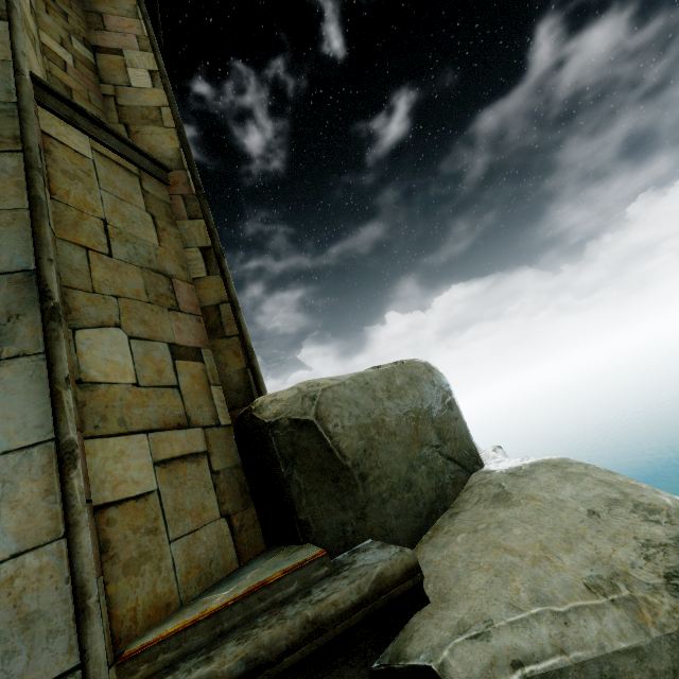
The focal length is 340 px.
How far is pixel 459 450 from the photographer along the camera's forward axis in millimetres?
3625

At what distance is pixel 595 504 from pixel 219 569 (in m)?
2.79

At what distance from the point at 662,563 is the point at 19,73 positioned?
5702 mm

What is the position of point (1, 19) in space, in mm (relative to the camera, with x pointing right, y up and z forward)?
(-3066, 2902, 3080)

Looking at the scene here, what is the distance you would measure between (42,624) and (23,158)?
305cm

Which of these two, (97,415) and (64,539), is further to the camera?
(97,415)

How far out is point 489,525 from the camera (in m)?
2.48

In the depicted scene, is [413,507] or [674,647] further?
[413,507]

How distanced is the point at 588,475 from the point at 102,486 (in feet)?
11.6

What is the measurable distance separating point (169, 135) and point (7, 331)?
12.8 ft

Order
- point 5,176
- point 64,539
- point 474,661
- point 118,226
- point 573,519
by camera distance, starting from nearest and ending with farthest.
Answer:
point 474,661 → point 64,539 → point 573,519 → point 5,176 → point 118,226

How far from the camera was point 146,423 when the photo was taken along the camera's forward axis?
2.64 metres

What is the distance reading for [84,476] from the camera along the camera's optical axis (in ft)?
6.76

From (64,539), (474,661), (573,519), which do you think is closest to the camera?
(474,661)

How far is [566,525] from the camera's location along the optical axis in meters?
2.26

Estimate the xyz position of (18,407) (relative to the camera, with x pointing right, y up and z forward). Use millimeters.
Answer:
(-1838, -392, 1944)

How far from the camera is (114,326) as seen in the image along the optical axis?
278cm

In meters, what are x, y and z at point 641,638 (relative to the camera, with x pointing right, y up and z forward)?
(1.40, -1.38, 1.57)

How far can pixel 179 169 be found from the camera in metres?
4.56

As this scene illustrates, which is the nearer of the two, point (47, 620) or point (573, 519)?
point (47, 620)

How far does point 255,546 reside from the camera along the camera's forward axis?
299 cm

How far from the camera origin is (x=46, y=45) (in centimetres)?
413

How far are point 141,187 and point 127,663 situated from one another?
424 cm
